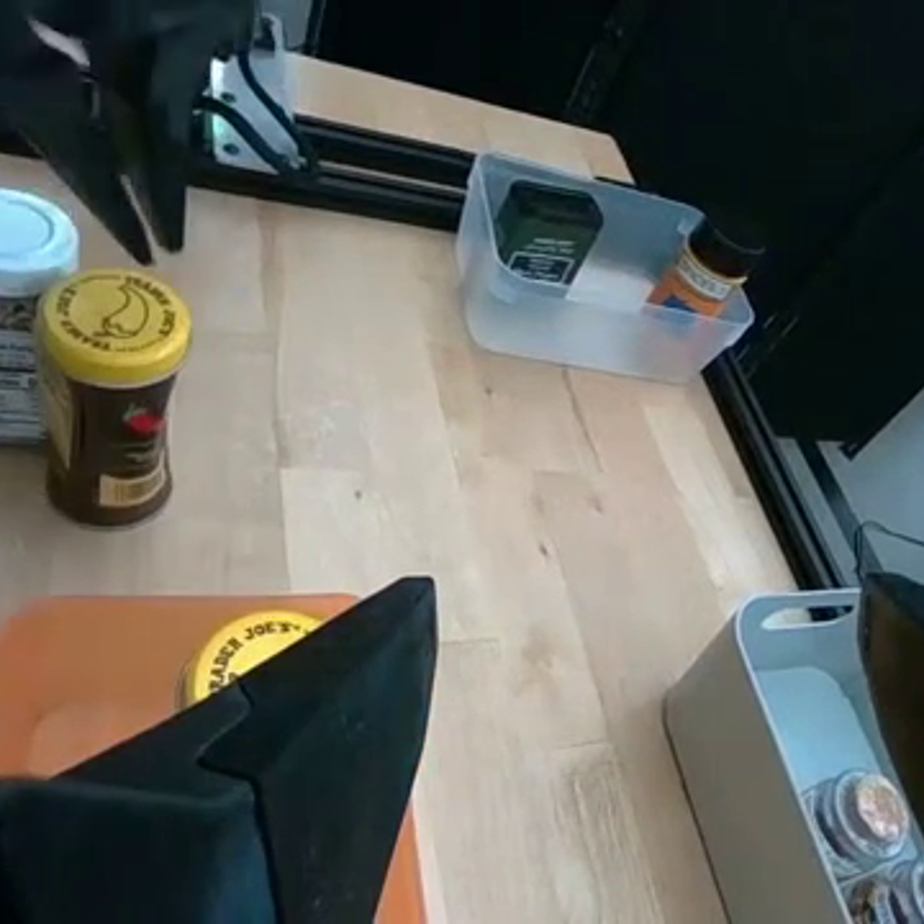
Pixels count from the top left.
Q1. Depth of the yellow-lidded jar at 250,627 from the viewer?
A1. about 24.1 centimeters

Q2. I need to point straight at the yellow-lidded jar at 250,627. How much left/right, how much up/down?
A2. left by 10.3 centimeters and down by 7.3 centimeters

